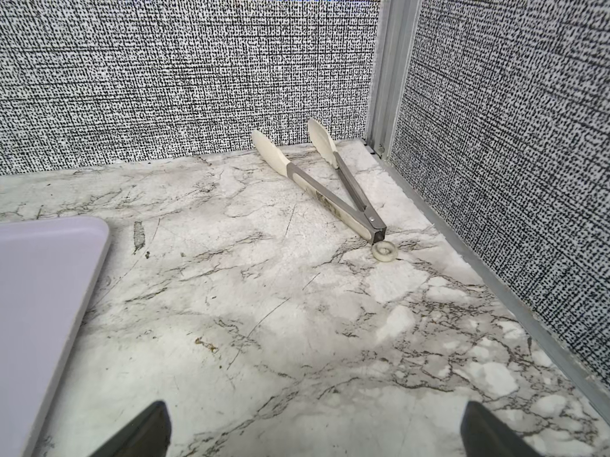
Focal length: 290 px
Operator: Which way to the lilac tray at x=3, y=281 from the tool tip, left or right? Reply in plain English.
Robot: Easy: left.
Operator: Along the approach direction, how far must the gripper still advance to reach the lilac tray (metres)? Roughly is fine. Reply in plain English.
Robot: 0.14 m forward.
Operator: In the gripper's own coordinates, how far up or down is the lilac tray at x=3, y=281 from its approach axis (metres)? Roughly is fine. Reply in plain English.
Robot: Go 0.04 m down.
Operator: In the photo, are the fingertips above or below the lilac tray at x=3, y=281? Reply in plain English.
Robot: The fingertips appear below the lilac tray at x=3, y=281 in the photo.
